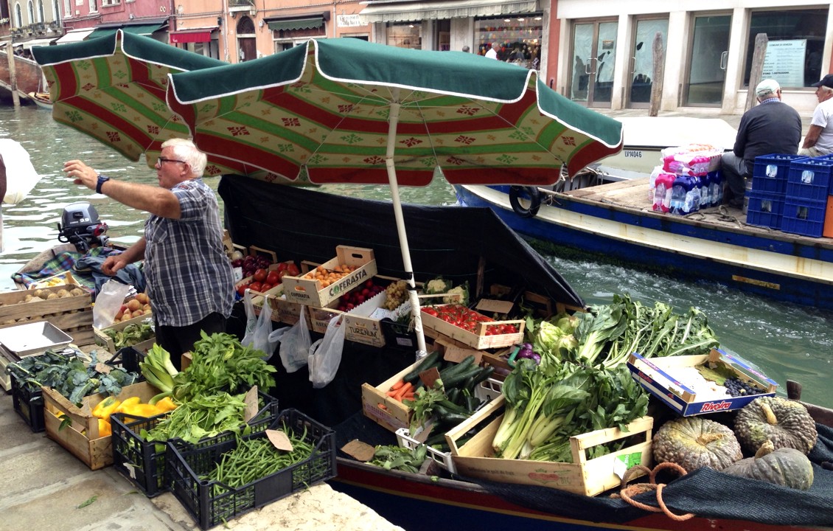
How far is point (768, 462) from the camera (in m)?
3.105
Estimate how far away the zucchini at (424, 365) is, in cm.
418.0
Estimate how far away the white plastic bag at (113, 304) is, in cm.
553.5
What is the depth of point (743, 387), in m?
3.586
